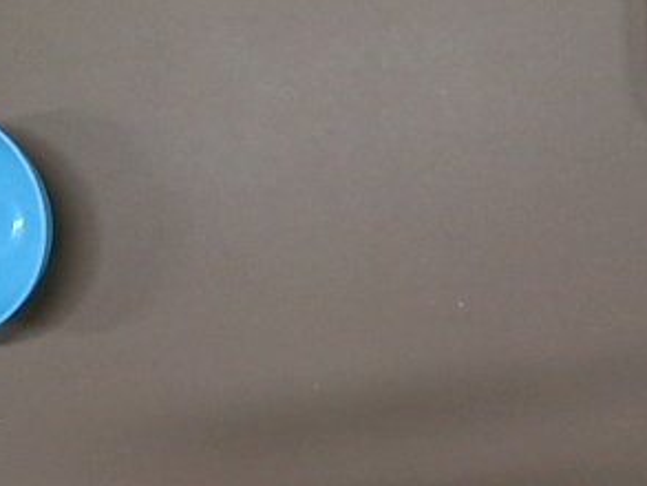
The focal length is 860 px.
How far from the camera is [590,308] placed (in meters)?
0.517

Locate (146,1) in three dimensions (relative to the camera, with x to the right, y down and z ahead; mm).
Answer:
(-104, -140, 526)

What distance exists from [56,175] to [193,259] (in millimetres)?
97

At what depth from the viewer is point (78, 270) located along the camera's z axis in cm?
53.2

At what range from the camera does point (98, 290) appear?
0.532 metres

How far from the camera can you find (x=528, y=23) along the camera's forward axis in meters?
0.515

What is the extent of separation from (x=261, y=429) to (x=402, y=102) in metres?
0.217

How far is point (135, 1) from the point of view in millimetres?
526

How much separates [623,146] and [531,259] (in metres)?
0.085

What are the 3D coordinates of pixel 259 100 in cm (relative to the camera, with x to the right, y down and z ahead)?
(-3.8, -8.3, 52.4)

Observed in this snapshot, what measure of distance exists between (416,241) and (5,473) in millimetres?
300

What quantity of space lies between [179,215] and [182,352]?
0.276 ft

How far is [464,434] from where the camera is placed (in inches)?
20.57

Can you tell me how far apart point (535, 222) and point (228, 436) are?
9.06 inches

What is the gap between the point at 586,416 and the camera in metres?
0.519

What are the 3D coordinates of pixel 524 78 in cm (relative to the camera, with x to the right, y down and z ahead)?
(11.8, -9.5, 51.6)

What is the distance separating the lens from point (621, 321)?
1.694ft

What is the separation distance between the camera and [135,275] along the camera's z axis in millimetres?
530
